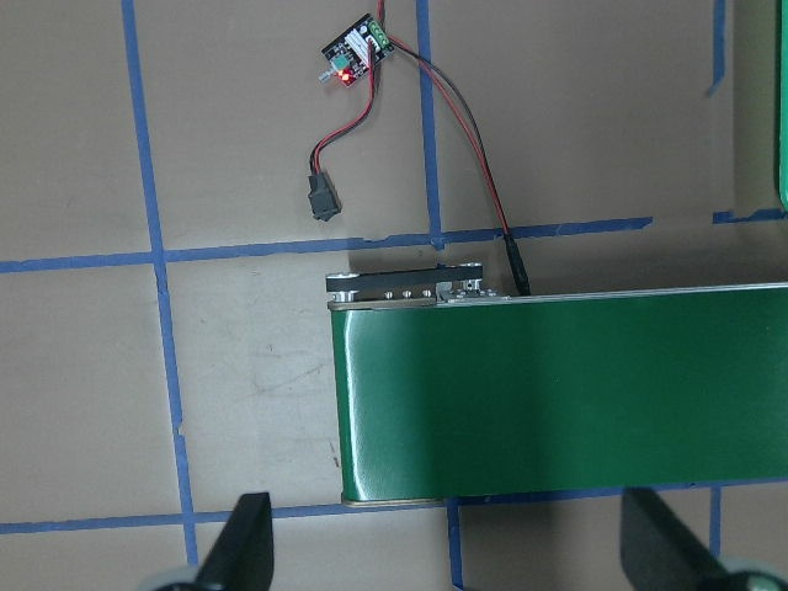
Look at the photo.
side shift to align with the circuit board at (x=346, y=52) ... left 56 millimetres
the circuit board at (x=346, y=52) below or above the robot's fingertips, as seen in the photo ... above
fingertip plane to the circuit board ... 332 millimetres
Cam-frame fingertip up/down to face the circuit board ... up
